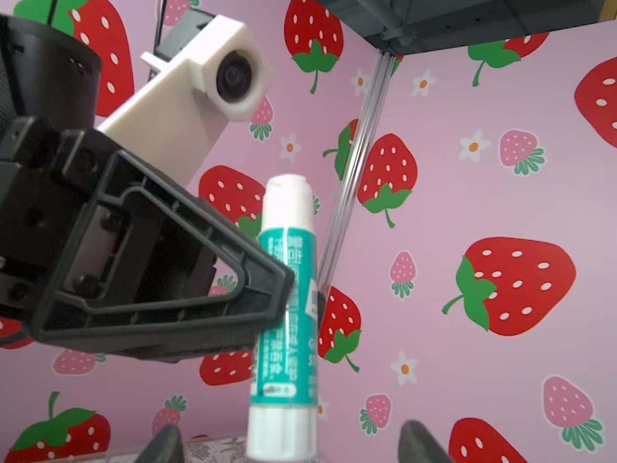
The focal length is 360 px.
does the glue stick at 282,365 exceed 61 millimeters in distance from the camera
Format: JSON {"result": true}
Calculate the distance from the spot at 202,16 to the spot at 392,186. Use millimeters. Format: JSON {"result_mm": 717}
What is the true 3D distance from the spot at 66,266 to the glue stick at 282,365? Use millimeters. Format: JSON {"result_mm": 78}
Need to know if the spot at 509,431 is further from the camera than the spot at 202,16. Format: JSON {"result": true}
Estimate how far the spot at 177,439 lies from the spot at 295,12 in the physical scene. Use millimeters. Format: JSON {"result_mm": 796}
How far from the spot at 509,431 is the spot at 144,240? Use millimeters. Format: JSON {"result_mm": 656}
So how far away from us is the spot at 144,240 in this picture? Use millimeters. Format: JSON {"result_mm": 124}
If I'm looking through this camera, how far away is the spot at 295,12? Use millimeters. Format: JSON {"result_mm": 740}
